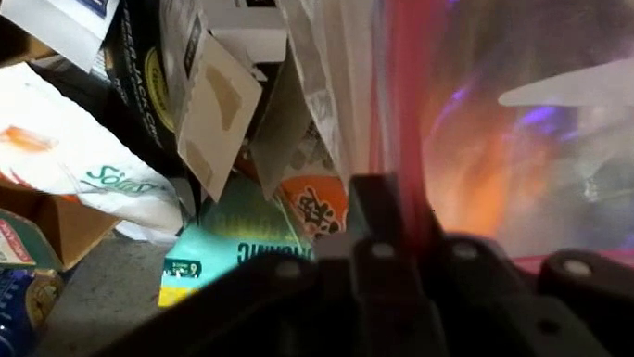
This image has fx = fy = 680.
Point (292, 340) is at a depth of 5 in.
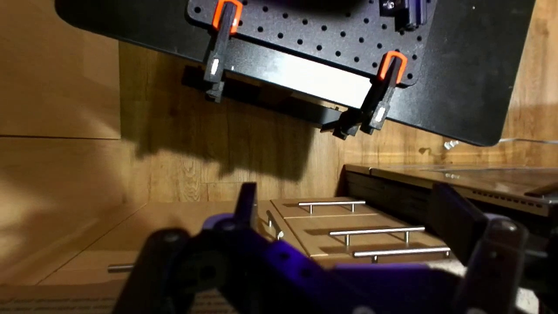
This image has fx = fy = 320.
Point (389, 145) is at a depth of 54 in.
